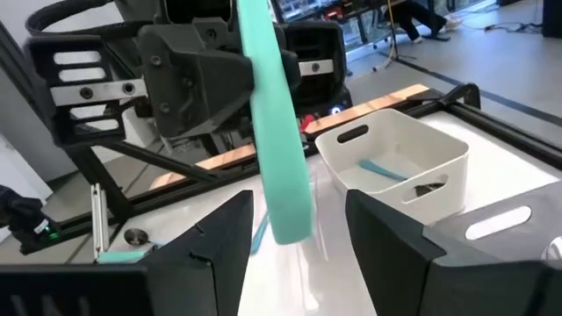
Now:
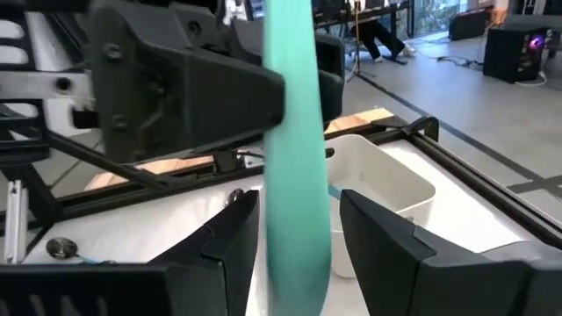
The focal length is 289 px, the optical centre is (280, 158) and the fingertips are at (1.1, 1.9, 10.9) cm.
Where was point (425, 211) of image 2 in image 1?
[460, 167]
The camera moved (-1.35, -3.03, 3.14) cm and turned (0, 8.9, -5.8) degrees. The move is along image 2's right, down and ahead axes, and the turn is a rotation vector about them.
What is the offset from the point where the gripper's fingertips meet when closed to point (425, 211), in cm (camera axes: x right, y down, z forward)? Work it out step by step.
Same point in image 1: (460, 167)
Lens distortion: small
Corrected for the turn = (460, 167) rotated by (0, -8.9, 5.8) degrees = (401, 181)
Parallax in y = 181 - 211 = -30 px
Pixels from centre = 181 - 158 = 23 px
Depth = (focal length × move down - pixels from centre × move ahead) / parallax = (289 × (-3.03) - 23 × 3.14) / (-30) = (-875.67 - 72.22) / (-30) = -947.89 / (-30) = 31.6 cm
Right of the camera ≈ 16.0 cm
Down from the camera ≈ 5.9 cm
Offset = (right, down, depth) - fingertips = (16.0, 5.9, 31.6) - (1.1, 1.9, 10.9) = (14.9, 4.0, 20.7) cm
Between the fingers? no
